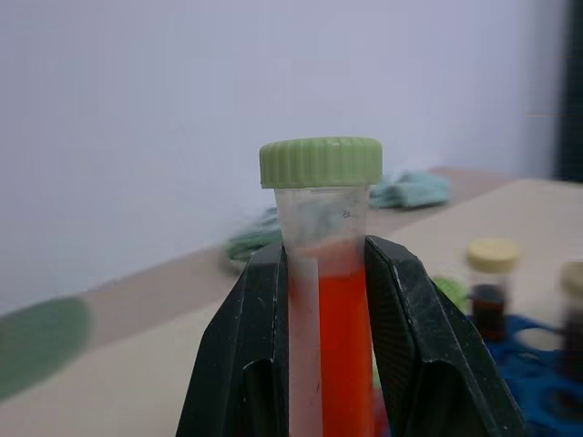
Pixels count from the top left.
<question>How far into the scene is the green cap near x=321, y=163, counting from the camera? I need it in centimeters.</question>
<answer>It's 8.4cm away.</answer>
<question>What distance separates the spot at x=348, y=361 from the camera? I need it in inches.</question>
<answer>Close to 3.8in.</answer>
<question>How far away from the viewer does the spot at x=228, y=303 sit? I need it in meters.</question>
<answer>Close to 0.072m.</answer>
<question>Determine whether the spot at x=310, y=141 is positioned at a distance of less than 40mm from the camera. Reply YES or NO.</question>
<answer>NO</answer>
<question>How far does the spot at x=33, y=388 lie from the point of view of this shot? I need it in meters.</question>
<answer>Around 0.368m.</answer>
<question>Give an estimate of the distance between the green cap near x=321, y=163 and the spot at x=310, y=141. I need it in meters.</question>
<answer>Around 0.006m, point to point.</answer>
